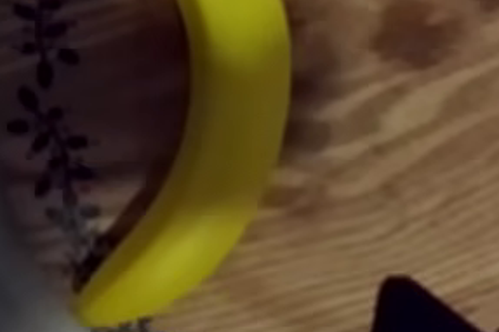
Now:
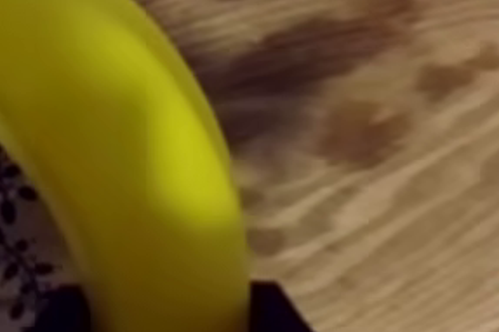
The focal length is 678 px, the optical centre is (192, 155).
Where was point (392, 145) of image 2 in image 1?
[443, 48]
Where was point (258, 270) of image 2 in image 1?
[302, 165]
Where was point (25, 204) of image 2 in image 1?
[64, 68]
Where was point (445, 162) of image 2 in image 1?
[495, 75]
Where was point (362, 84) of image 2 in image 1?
out of view
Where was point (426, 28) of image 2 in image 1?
out of view
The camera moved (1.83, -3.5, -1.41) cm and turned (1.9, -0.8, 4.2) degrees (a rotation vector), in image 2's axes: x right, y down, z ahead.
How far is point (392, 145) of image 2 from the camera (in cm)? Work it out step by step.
Same point in image 1: (443, 48)
Lens distortion: too large to triangulate
Estimated depth: about 25.5 cm
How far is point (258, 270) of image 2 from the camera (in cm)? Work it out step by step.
Same point in image 1: (302, 165)
Lens distortion: small
Corrected for the turn = (302, 165) rotated by (-1.9, 0.8, -4.2) degrees = (313, 179)
Disparity in y = 179 - 270 = -91 px
Pixels from centre = 179 - 155 = 24 px
Depth = (focal length * move down - pixels from centre * move ahead) / disparity = (678 * (-3.5) - 24 * (-1.41)) / (-91) = (-2373 - (-33.84)) / (-91) = -2339.16 / (-91) = 25.7 cm
